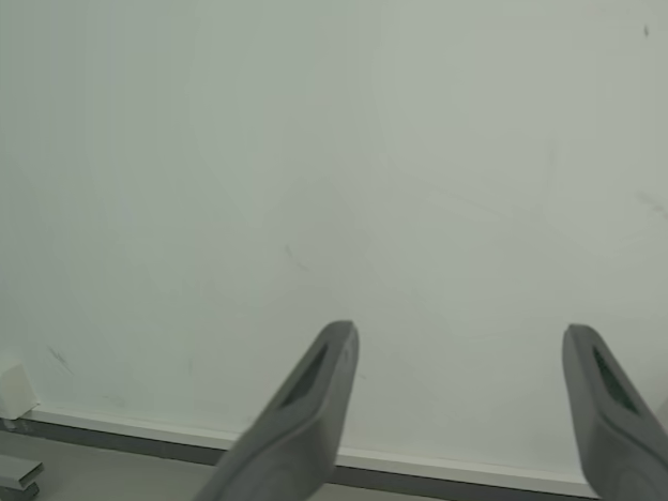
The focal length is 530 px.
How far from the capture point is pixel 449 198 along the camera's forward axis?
56.9 cm

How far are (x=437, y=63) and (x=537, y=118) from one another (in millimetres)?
114

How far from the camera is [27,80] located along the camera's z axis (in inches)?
30.66

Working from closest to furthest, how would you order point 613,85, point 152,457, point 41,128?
point 613,85 < point 41,128 < point 152,457

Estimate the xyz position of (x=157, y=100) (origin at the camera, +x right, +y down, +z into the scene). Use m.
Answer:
(-0.202, -0.174, 0.698)

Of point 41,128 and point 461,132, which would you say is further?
point 41,128

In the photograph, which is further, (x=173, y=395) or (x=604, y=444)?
(x=173, y=395)

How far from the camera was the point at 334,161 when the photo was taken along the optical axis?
618 millimetres

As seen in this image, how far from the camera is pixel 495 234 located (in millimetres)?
556

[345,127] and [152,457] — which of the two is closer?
[345,127]

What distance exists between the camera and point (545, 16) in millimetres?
469

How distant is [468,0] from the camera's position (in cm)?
49.7

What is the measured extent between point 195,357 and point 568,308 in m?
0.552

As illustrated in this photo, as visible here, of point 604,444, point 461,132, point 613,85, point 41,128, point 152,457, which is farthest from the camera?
point 152,457

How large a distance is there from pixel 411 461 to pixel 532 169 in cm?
44.6

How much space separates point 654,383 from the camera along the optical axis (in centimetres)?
52.3

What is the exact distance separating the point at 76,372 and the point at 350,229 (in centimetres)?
59.3

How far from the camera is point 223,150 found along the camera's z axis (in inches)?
26.77

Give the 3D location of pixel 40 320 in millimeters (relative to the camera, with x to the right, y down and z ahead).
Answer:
(-463, 117, 950)

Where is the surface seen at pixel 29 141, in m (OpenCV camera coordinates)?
(-0.398, -0.141, 0.816)

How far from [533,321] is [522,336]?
0.079ft

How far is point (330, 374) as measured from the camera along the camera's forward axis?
0.306ft

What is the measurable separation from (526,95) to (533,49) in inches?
1.63
